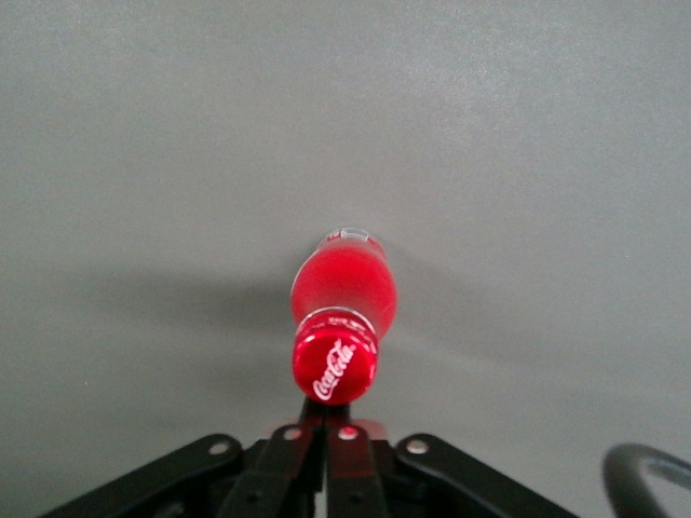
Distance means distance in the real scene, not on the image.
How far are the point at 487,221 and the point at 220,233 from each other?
0.192 meters

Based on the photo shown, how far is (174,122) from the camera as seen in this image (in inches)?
11.25

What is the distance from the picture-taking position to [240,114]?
11.18 inches

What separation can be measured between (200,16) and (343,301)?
23.7 centimetres

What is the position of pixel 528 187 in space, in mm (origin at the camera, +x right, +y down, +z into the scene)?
(125, -51, 291)

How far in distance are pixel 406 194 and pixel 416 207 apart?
12 millimetres

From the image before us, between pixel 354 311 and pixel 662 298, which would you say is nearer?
pixel 354 311

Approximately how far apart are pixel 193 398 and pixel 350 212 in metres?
0.193

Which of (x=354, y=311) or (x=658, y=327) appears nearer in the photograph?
(x=354, y=311)

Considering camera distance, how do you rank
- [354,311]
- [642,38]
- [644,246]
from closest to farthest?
[354,311] < [642,38] < [644,246]

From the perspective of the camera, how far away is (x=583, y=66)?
274 millimetres

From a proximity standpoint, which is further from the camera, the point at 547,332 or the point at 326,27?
the point at 547,332

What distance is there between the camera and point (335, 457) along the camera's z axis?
0.318ft

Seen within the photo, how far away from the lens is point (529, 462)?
33.5 centimetres

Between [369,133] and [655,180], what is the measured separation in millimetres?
203

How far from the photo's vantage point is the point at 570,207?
293mm

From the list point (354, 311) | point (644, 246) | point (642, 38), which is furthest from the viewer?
point (644, 246)

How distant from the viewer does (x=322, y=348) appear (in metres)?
0.119

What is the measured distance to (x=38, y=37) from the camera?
10.86 inches

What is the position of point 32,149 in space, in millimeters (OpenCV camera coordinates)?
(-224, -78, 291)

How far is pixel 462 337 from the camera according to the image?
1.030 feet

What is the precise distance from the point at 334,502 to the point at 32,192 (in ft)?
1.081

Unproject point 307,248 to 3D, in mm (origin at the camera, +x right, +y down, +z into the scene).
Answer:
(-31, -8, 302)
